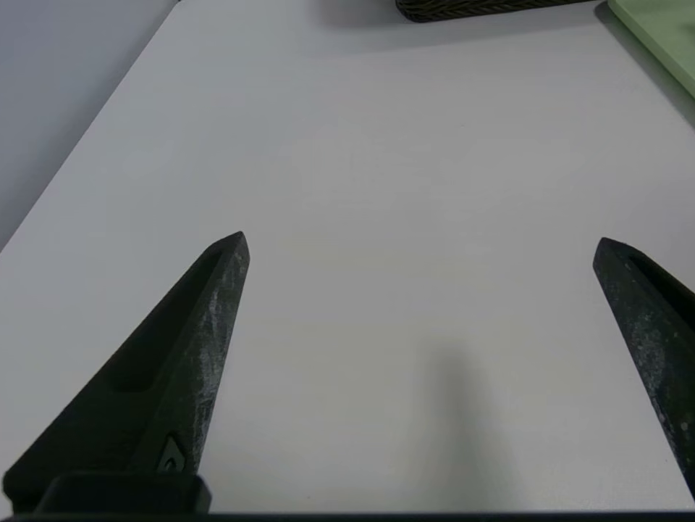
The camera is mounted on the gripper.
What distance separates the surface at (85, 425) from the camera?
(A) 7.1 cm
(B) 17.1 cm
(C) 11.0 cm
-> (A) 7.1 cm
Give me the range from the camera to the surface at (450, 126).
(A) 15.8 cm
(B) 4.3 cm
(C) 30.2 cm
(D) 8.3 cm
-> (C) 30.2 cm
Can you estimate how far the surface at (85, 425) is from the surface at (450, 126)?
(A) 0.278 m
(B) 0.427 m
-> (A) 0.278 m
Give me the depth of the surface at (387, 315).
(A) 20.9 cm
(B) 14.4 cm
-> (A) 20.9 cm
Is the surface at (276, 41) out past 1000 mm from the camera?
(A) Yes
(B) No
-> (B) No
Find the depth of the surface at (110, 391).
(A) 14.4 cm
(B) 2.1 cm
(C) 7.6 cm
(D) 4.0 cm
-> (C) 7.6 cm
